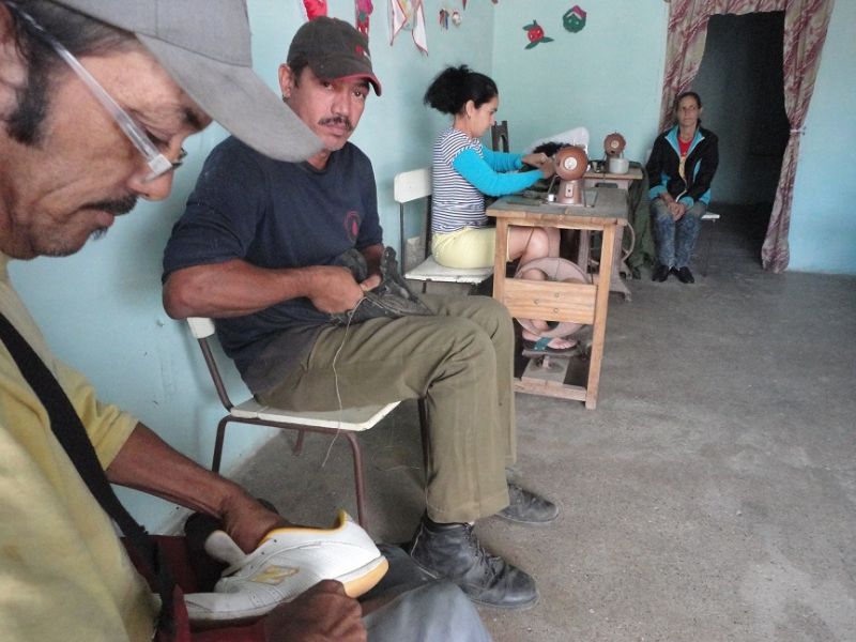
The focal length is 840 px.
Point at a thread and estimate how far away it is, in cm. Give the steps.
Position in the image: (336, 376)
Opposite edges: (323, 465), (364, 294)
Apparent size = √((364 - 323)² + (465 - 294)²) = 176 px
Actual size ≈ 34.2 cm
Depth = focal length · actual size / apparent size = 840 · 34.2 / 176 = 163.2 cm
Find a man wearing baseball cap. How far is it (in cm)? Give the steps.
Position in the image: (322, 321)
Opposite edges: (241, 141), (528, 604)
Apparent size = √((528 - 241)² + (604 - 141)²) = 545 px
Actual size ≈ 103.5 cm
Depth = focal length · actual size / apparent size = 840 · 103.5 / 545 = 159.5 cm
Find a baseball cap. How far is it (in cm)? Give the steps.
Position in the image: (333, 50)
Opposite edges: (295, 33), (380, 82)
Apparent size = √((380 - 295)² + (82 - 33)²) = 98 px
Actual size ≈ 18.6 cm
Depth = focal length · actual size / apparent size = 840 · 18.6 / 98 = 159.4 cm
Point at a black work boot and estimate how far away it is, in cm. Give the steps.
Position in the image: (470, 566)
Opposite edges: (416, 533), (534, 602)
Apparent size = √((534 - 416)² + (602 - 533)²) = 137 px
Actual size ≈ 26.1 cm
Depth = focal length · actual size / apparent size = 840 · 26.1 / 137 = 160.0 cm
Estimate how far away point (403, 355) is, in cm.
158.5
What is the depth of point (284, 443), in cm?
212.6
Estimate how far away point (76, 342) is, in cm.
145.8
